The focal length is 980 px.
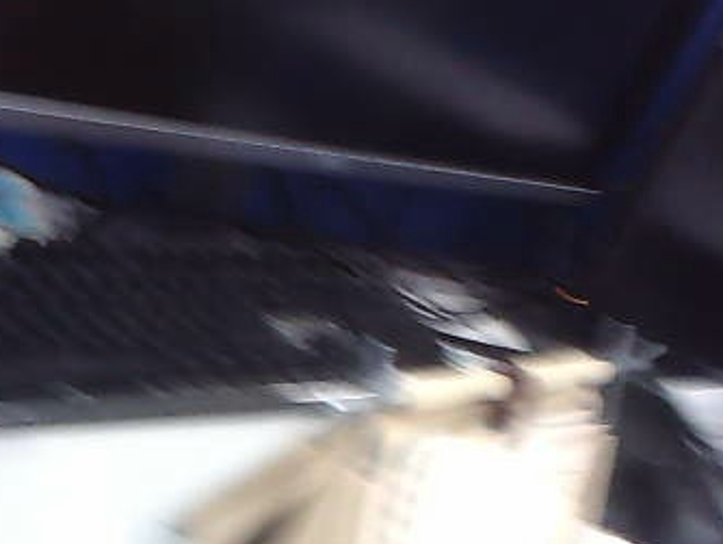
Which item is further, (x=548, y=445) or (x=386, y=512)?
(x=548, y=445)

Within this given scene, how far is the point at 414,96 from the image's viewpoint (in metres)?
0.667

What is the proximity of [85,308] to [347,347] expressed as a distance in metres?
0.184

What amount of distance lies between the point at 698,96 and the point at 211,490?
0.470 m

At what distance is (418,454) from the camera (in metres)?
0.412

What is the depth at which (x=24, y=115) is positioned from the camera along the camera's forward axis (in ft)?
1.647

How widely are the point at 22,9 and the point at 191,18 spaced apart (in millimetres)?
94

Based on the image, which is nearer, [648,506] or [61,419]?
[61,419]

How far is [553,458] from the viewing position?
49.1cm

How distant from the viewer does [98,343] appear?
20.96 inches

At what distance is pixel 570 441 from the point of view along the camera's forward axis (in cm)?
49.8

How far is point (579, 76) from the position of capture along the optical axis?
75.6 centimetres

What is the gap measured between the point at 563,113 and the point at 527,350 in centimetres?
21.6

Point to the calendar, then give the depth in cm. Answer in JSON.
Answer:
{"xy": [442, 529], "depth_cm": 44.1}

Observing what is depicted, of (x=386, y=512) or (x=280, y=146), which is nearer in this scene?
(x=386, y=512)

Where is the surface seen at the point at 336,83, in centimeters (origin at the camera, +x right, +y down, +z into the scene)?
(-1.6, -11.8, 62.1)

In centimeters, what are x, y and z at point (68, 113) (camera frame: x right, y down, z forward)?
(-15.7, -8.5, 51.7)

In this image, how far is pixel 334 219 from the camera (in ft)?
2.919
